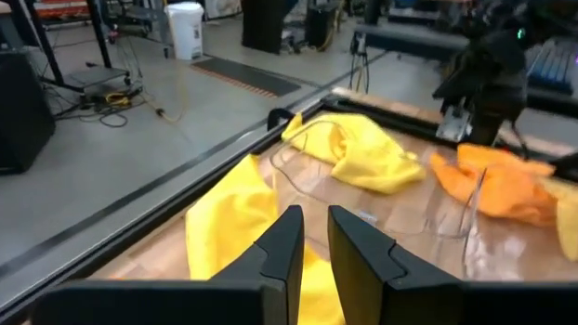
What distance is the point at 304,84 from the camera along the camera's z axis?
11.187ft

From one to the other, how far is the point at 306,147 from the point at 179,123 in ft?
7.044

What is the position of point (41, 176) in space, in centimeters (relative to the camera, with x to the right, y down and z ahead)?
(-155.5, 9.0, 186.6)

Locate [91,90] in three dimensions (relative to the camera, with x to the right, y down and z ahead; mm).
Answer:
(-1889, -689, 2856)

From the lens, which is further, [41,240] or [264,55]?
[264,55]

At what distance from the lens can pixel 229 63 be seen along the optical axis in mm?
3903

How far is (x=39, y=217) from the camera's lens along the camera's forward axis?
1.579 m

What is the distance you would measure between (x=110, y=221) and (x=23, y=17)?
7.775ft

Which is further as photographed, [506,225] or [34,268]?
[34,268]

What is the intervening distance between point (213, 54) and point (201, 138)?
2316mm

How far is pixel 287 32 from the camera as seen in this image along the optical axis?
4662 millimetres

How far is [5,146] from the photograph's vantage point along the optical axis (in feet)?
5.765

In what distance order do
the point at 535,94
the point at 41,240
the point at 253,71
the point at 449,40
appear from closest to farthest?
the point at 535,94 → the point at 449,40 → the point at 41,240 → the point at 253,71

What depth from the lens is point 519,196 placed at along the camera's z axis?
45.7 cm

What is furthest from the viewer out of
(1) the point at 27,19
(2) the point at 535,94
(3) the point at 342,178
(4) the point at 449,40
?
(1) the point at 27,19

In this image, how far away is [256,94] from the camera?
3115 mm

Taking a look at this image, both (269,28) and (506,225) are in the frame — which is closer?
(506,225)

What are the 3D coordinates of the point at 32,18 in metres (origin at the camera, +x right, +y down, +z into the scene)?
(-2.168, -1.219, 2.524)

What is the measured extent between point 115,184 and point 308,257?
1822mm

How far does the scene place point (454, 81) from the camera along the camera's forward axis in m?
0.472

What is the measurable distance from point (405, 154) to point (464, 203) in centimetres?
13.5

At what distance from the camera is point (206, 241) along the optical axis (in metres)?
0.364

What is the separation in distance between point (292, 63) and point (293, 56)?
0.357 meters
